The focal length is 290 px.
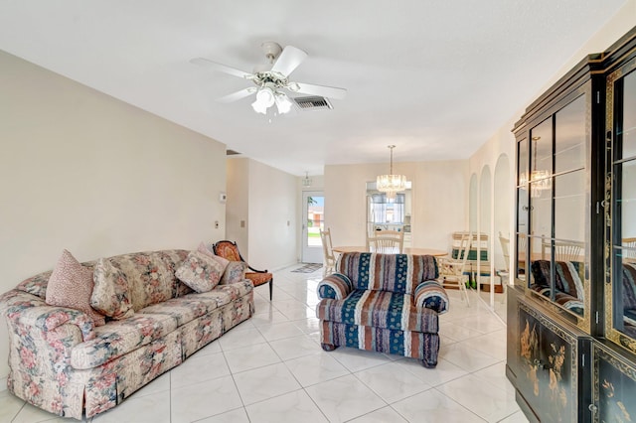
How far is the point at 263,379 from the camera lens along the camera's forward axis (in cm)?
230

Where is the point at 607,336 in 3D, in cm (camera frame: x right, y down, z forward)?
(128, 55, 127)

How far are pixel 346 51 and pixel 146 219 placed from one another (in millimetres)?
2772

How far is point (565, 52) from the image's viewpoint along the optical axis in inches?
79.0

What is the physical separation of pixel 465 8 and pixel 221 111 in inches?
98.2

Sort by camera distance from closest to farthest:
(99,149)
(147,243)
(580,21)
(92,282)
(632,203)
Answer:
1. (632,203)
2. (580,21)
3. (92,282)
4. (99,149)
5. (147,243)

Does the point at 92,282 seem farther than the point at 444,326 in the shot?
No

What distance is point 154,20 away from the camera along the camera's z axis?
171 centimetres

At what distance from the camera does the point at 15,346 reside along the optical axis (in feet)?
6.48

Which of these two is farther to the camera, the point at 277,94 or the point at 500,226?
the point at 500,226

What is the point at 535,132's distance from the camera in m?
1.93

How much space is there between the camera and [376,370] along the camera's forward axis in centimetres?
246

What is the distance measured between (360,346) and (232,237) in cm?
378

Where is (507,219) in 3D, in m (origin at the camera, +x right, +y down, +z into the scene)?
(2.25, 0.10, 3.42)

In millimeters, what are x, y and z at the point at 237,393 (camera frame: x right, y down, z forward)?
(-596, 1342, 2119)

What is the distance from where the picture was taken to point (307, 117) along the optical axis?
337 cm

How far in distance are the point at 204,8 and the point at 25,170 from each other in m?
1.92

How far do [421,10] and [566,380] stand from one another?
2086mm

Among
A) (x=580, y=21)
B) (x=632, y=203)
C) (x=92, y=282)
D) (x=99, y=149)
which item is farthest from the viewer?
(x=99, y=149)

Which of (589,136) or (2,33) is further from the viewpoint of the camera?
(2,33)

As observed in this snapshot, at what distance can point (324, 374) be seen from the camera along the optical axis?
7.81 feet

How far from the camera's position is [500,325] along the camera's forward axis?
349 centimetres

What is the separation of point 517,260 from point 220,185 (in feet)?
13.1
